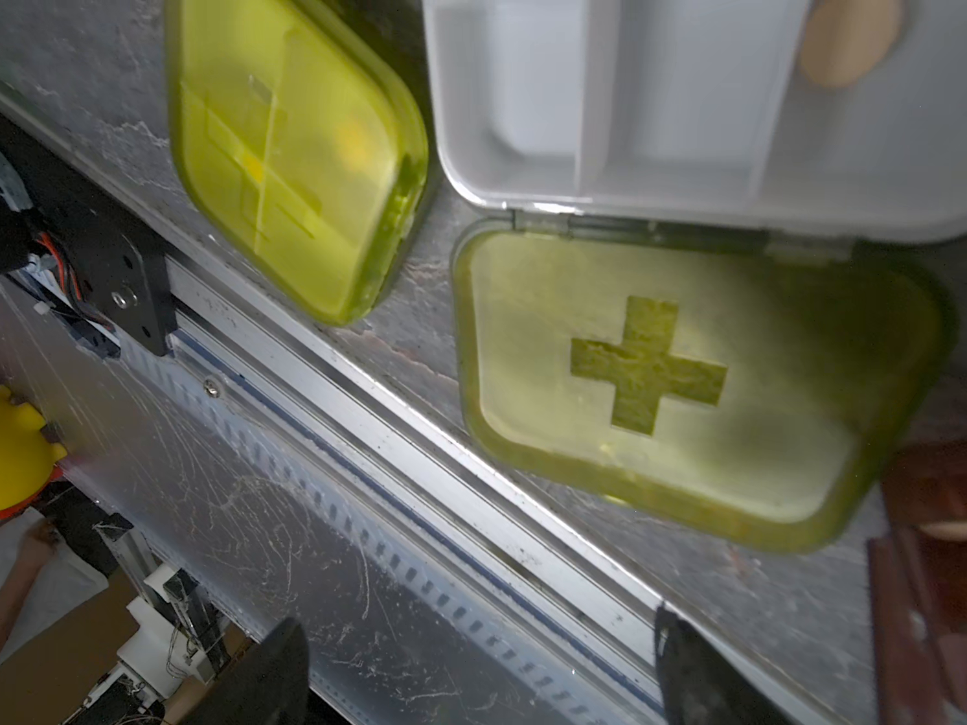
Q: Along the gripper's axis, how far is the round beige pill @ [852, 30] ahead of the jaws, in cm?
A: 2.2
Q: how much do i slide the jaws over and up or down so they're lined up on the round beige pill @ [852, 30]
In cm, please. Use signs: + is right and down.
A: (5.6, -10.4)
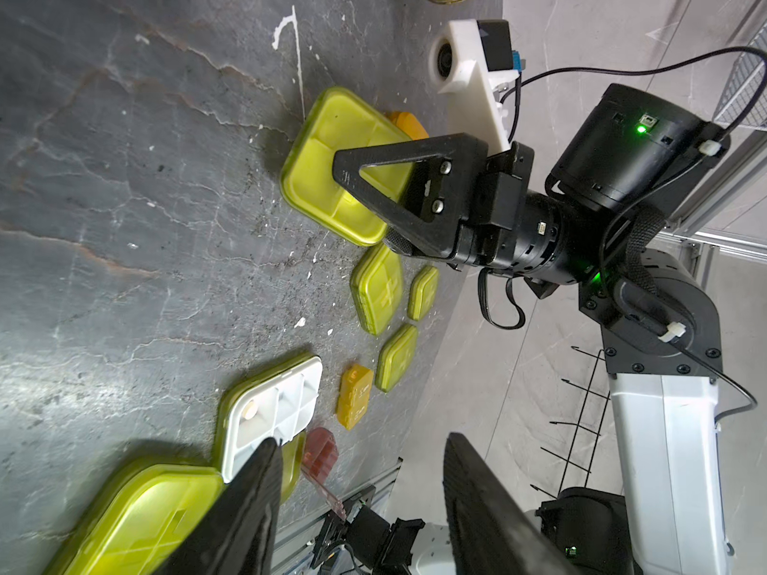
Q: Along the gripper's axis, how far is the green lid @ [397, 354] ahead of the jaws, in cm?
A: 28.6
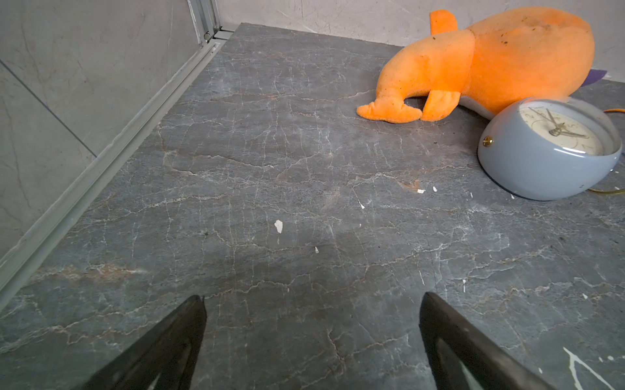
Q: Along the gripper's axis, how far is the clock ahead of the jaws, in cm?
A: 10.1
